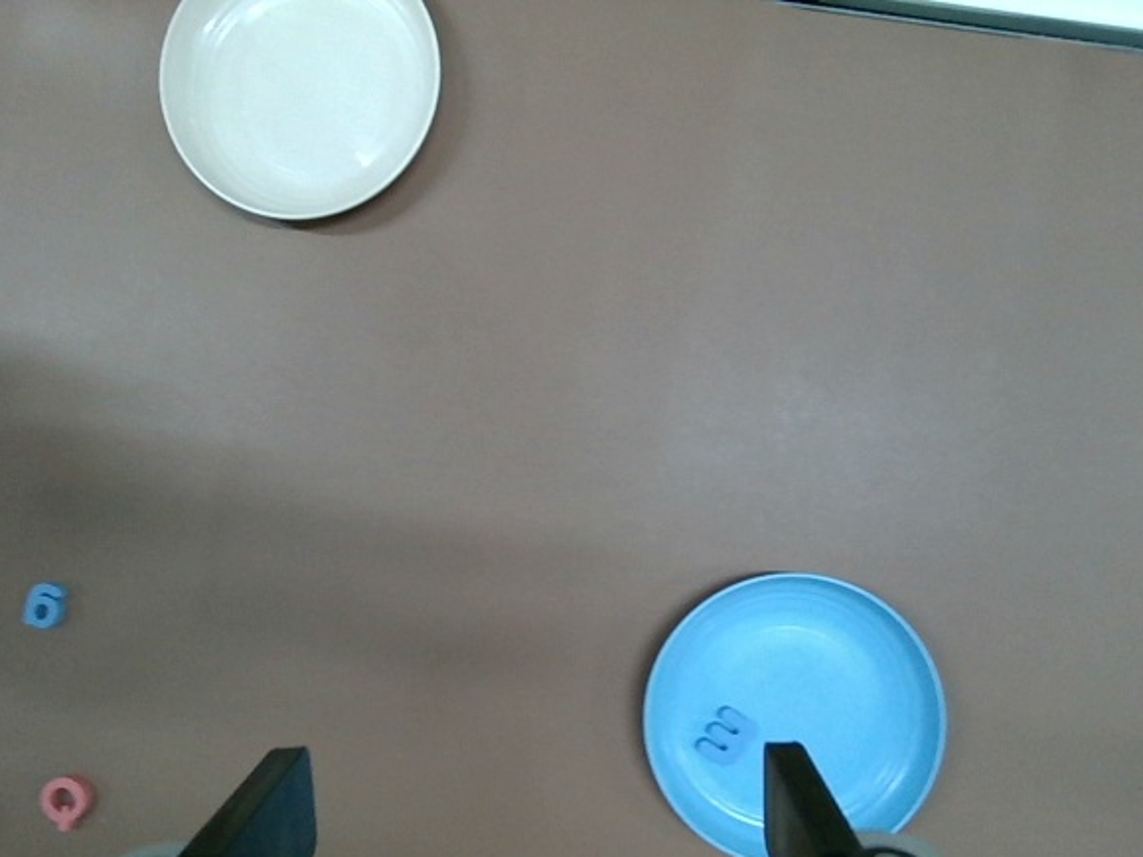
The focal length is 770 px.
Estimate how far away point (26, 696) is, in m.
0.556
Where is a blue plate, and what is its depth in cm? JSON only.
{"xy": [790, 656], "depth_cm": 52.0}
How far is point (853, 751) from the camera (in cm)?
51.7
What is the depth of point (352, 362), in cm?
54.4
